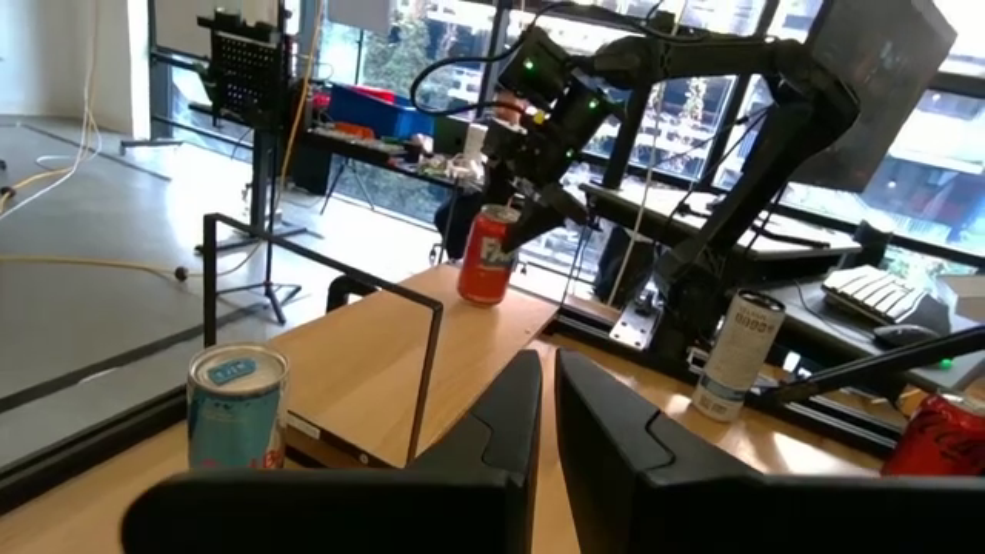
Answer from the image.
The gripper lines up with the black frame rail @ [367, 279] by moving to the left.
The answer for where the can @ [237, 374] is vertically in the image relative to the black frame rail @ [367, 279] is down.
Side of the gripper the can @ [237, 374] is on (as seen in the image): left
